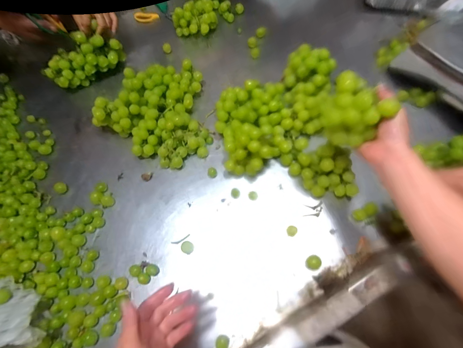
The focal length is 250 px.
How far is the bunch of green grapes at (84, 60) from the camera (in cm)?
67.8
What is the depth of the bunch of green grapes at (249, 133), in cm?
56.6
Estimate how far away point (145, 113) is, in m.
0.56
